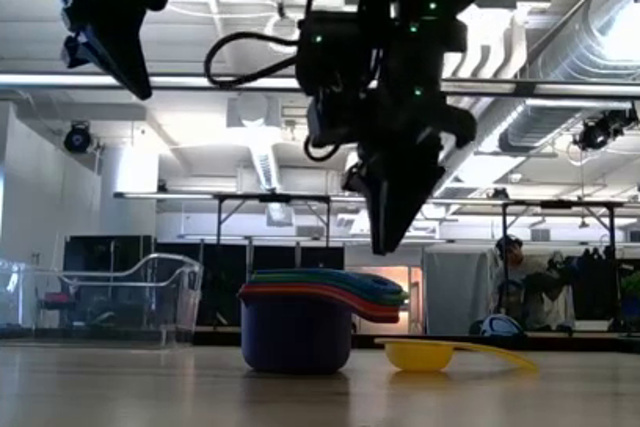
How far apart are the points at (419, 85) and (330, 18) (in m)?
0.12
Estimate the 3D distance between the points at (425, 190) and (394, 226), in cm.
3.9
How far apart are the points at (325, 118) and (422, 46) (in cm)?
11.1
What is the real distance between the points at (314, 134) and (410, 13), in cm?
15.3
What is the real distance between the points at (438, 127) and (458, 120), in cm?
1.8
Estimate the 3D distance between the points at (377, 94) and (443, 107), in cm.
8.7
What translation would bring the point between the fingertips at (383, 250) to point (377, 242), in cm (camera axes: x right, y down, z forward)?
-0.4, -0.7, 0.9
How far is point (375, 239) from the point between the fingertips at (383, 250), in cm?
1.5
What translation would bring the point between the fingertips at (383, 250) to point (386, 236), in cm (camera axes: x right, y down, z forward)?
0.1, -1.1, -1.4
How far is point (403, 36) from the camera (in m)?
0.45
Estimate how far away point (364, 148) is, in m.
0.47
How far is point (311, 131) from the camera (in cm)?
44.9
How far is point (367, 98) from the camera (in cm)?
41.0
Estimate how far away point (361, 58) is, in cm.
46.0
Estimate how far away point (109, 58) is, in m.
0.49
